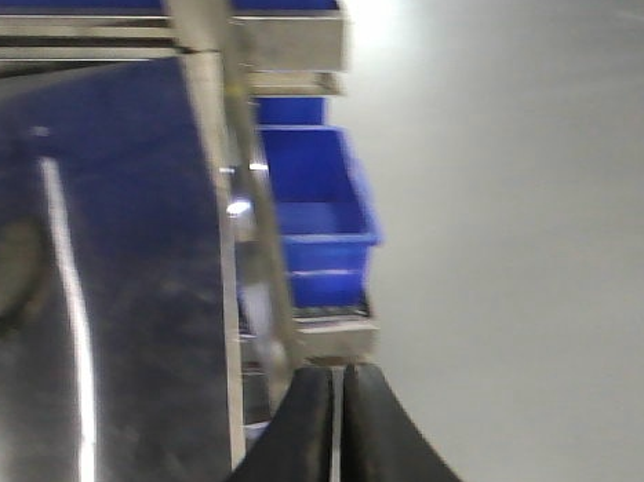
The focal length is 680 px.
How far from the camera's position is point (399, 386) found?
1.17 metres

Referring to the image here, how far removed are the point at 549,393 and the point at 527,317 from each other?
17.8 cm

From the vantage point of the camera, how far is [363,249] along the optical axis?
1.04 m

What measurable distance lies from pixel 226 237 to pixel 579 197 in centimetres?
133.3

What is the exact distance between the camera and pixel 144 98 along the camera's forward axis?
69.1cm

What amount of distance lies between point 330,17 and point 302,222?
1.687 ft

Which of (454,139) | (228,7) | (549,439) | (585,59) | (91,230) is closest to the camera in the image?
(91,230)

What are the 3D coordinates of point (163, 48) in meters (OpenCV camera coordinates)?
(-0.171, -0.209, 0.749)

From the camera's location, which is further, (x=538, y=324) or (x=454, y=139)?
(x=454, y=139)

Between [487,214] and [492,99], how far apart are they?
1.347ft

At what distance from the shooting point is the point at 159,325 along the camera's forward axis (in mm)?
454

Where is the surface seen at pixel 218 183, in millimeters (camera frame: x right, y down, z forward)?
(-85, -47, 568)

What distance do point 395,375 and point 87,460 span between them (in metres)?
0.85

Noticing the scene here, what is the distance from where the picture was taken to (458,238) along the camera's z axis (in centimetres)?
155.6

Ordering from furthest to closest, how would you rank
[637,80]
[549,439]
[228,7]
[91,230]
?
1. [637,80]
2. [549,439]
3. [228,7]
4. [91,230]

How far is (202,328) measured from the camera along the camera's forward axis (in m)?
0.45

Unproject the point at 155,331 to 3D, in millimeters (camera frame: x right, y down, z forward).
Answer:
(-109, 60, 452)

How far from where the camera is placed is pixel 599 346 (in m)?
1.33

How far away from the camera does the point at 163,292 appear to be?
0.48 meters

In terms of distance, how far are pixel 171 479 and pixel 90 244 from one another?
21.8 cm

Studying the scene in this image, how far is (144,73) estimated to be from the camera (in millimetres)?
730

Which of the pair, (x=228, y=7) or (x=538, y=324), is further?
(x=538, y=324)

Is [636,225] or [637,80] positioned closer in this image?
[636,225]
